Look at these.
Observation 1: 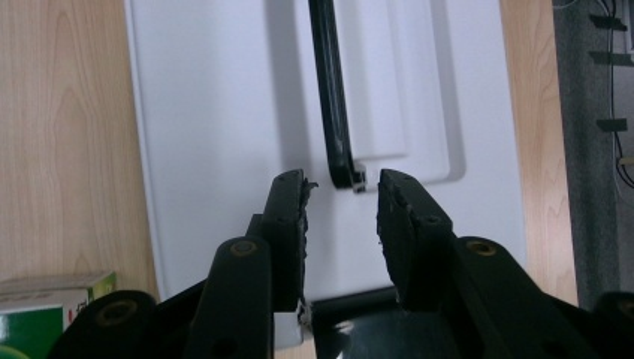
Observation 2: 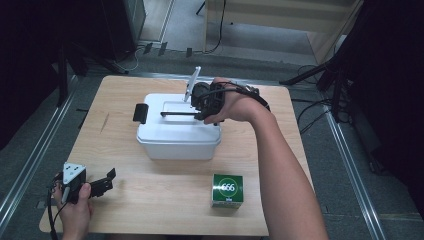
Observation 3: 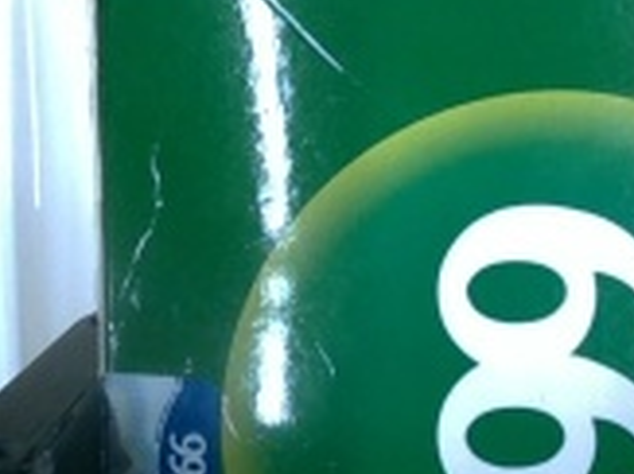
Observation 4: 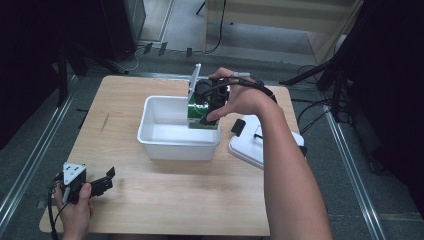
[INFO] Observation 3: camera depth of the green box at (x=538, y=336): 0.069m
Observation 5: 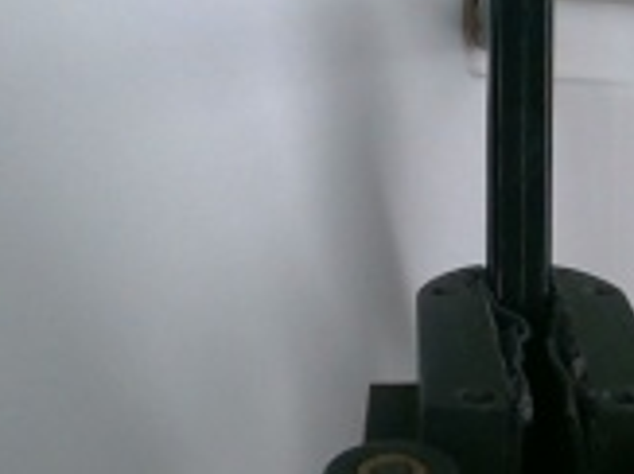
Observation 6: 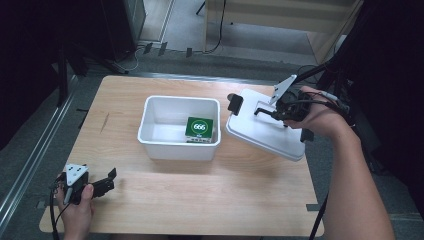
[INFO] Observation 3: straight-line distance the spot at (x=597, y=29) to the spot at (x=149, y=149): 0.038m
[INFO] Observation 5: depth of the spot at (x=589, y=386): 0.077m
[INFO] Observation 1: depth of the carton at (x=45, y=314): 0.175m
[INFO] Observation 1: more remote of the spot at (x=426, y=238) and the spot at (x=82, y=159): The spot at (x=82, y=159)
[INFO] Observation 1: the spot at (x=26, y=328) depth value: 0.173m
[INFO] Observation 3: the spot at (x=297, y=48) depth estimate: 0.071m
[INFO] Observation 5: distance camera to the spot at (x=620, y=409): 0.073m
